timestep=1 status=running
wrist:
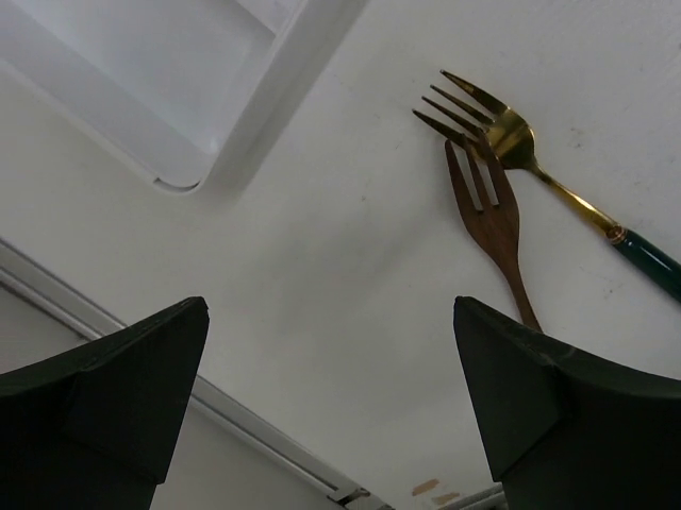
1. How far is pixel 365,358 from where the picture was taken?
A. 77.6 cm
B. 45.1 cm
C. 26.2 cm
C.
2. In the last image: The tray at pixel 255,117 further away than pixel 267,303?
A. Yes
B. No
B.
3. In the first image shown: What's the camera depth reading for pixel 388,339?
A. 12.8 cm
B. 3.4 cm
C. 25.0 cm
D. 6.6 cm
C.
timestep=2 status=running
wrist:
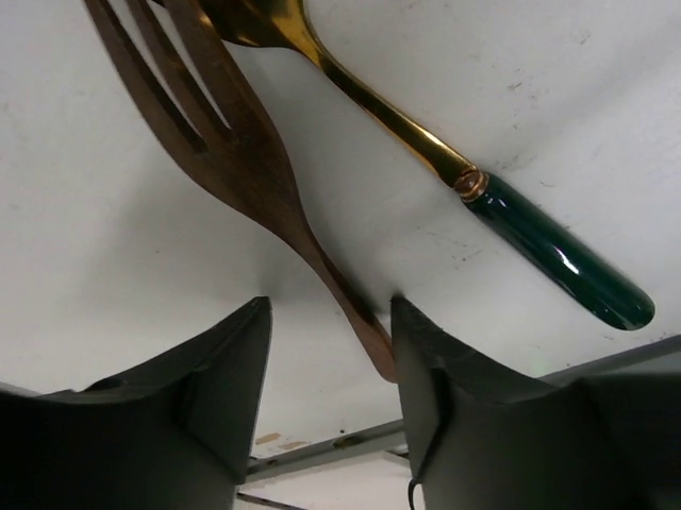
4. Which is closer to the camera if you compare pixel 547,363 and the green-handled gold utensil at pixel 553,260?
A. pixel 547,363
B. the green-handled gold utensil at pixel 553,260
B.
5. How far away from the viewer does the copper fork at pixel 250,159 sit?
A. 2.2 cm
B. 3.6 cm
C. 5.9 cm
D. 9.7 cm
D.
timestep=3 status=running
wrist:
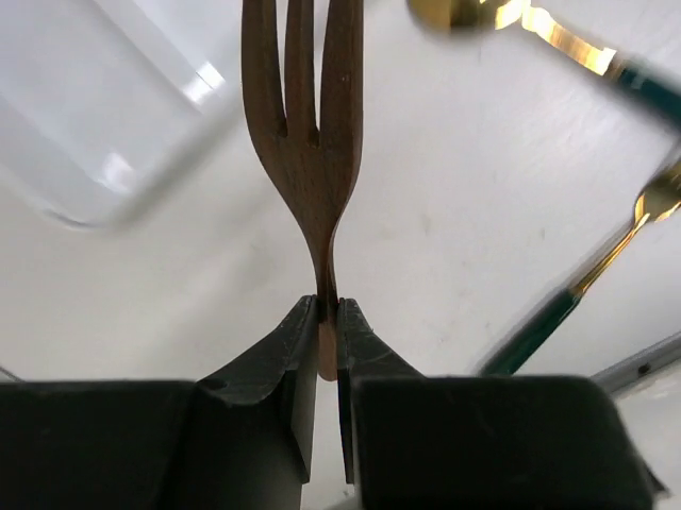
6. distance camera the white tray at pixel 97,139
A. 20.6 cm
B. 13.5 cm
A.
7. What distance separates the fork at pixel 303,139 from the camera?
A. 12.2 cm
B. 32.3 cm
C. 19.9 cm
A.
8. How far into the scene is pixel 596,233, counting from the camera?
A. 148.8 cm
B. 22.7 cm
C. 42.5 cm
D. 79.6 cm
B.
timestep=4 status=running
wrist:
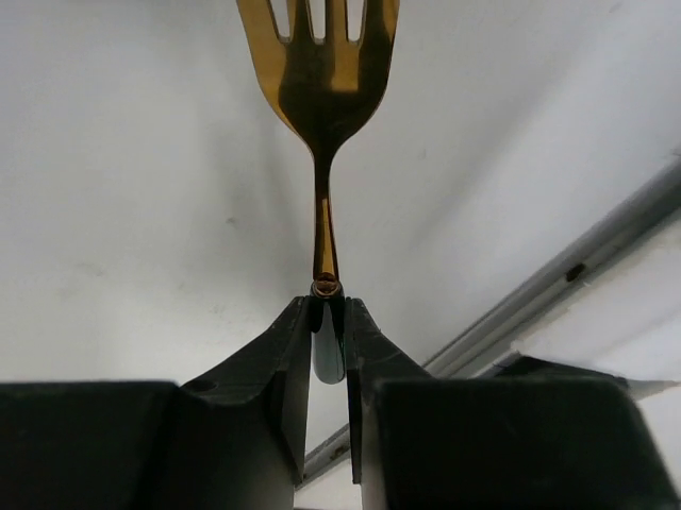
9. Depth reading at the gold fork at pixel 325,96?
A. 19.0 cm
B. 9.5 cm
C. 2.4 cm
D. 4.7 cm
B.
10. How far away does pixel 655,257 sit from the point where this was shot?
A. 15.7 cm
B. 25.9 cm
A.
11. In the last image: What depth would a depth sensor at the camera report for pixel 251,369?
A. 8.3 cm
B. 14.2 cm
A.
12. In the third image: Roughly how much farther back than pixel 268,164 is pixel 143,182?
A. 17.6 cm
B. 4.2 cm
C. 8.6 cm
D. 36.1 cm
C.
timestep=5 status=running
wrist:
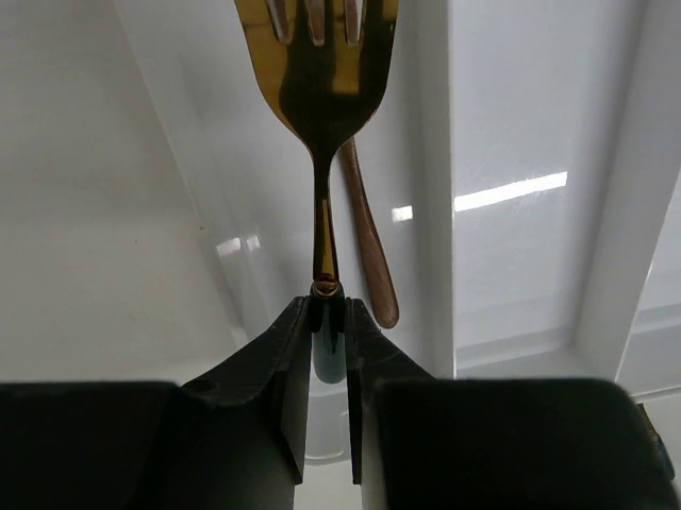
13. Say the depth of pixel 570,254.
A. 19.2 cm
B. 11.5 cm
A.
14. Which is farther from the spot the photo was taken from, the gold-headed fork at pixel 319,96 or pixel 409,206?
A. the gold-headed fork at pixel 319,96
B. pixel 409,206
B.
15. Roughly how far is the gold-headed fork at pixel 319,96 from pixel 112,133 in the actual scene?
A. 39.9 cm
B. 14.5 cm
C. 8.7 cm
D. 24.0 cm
C.
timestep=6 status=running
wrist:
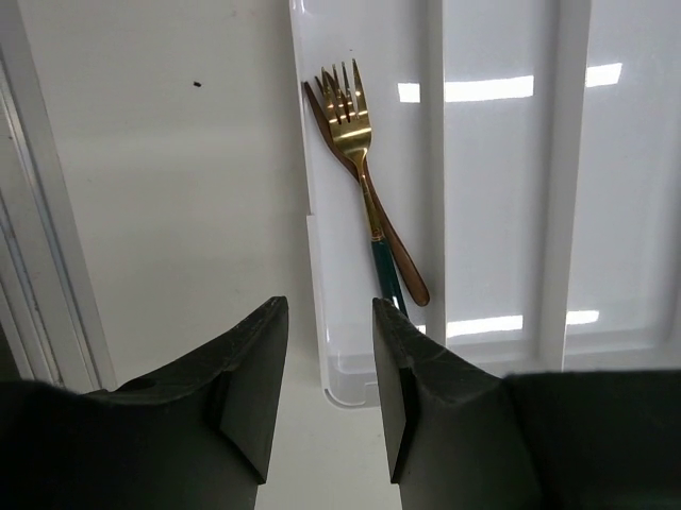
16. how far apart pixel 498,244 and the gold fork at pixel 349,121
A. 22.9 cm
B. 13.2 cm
B.
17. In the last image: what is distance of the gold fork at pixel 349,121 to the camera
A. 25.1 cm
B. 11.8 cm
A.
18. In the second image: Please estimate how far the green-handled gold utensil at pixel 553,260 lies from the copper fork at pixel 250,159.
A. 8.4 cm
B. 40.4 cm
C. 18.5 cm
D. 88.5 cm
A.
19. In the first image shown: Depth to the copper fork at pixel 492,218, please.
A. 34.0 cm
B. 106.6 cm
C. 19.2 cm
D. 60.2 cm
C.
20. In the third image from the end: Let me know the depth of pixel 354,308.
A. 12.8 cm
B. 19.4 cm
A.
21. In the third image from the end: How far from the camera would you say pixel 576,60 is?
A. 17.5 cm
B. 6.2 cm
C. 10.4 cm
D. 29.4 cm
C.
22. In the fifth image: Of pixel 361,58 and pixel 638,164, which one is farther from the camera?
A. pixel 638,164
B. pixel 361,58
A.
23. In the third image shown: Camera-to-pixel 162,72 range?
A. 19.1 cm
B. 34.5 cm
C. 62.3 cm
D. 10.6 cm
A.
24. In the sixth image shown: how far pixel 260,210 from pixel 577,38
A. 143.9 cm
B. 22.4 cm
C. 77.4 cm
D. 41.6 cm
B.
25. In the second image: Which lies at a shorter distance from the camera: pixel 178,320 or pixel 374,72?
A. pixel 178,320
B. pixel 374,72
B.
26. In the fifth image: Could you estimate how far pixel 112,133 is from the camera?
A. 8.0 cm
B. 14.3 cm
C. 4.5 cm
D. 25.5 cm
B.
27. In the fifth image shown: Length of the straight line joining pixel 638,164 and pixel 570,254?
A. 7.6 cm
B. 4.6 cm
B.
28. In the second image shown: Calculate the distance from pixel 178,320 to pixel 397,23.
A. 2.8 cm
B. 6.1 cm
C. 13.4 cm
C.
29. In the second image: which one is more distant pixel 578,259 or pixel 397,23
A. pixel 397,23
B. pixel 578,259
B.
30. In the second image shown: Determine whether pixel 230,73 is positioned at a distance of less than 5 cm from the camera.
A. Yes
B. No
B.
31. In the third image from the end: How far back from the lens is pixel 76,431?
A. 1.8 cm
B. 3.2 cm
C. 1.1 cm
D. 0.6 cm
B.
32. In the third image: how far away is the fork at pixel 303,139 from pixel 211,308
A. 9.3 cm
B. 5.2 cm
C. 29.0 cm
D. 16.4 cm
D.
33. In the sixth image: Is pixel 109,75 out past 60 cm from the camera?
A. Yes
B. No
B.
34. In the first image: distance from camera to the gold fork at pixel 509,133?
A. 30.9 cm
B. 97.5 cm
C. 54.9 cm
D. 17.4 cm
D.
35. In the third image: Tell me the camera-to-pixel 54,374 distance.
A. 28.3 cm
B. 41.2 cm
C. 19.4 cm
A.
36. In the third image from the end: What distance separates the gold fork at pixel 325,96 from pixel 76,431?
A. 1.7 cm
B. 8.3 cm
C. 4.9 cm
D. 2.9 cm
B.
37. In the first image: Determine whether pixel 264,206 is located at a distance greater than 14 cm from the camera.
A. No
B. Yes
B.
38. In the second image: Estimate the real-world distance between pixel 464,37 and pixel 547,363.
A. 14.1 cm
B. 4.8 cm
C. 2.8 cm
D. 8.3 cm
A.
